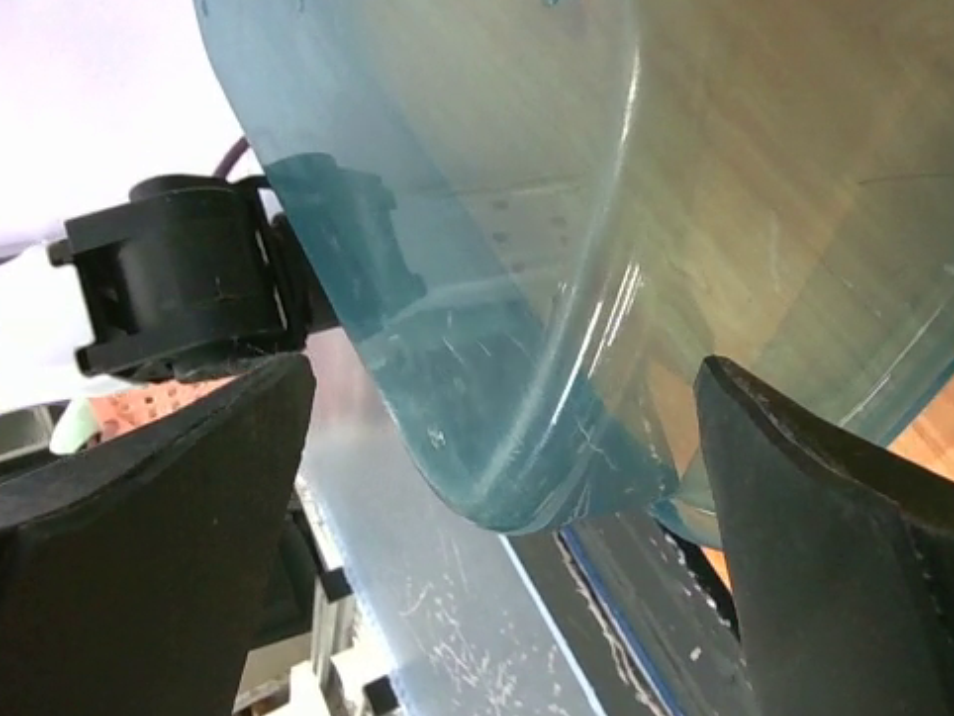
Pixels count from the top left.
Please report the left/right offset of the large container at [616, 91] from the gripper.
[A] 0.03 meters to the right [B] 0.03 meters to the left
A
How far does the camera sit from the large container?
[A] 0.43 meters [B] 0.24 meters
B
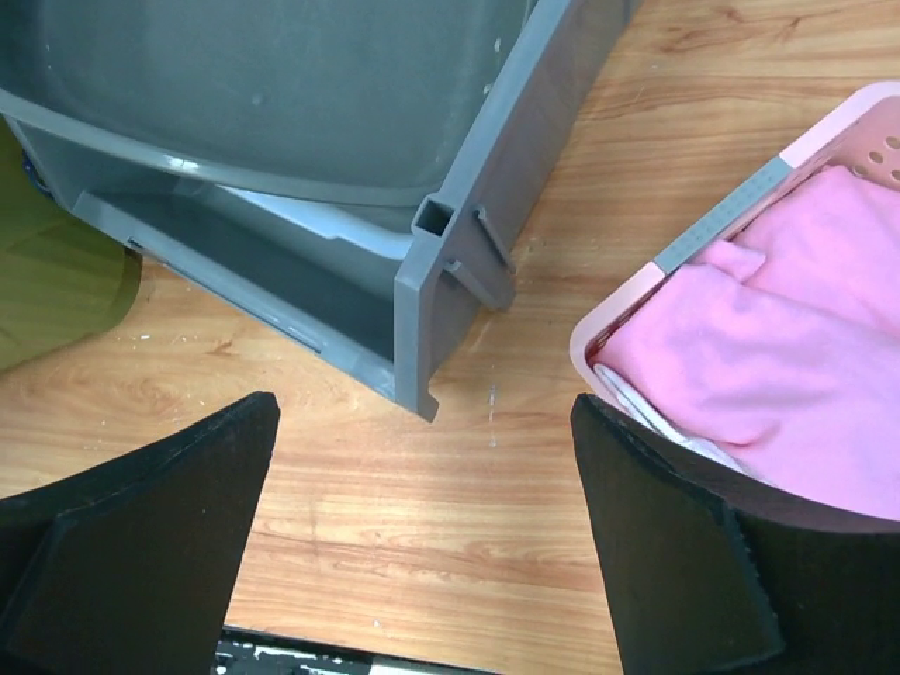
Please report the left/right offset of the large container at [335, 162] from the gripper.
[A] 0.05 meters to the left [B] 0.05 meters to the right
A
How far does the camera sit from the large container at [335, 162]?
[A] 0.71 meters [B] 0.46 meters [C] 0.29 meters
C
